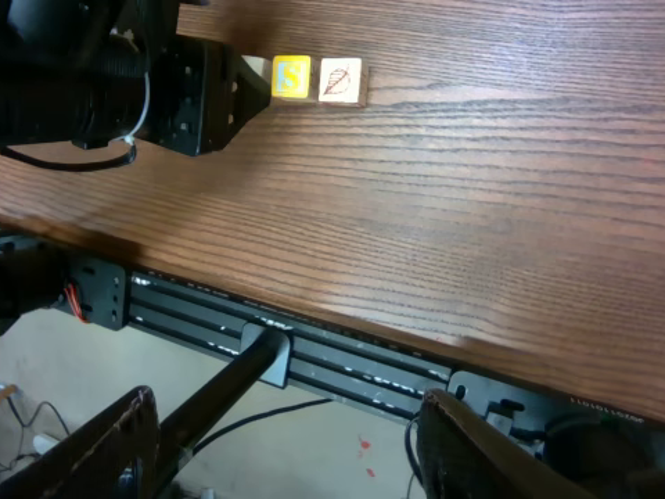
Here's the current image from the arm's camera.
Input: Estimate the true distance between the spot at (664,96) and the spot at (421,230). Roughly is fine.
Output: About 17 cm.
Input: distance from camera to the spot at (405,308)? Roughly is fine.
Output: About 37 cm.
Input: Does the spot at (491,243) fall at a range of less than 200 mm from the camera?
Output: No.
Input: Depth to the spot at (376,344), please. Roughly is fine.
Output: About 37 cm.
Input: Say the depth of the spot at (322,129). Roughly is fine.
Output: About 37 cm.
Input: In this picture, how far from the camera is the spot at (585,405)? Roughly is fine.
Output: About 32 cm.
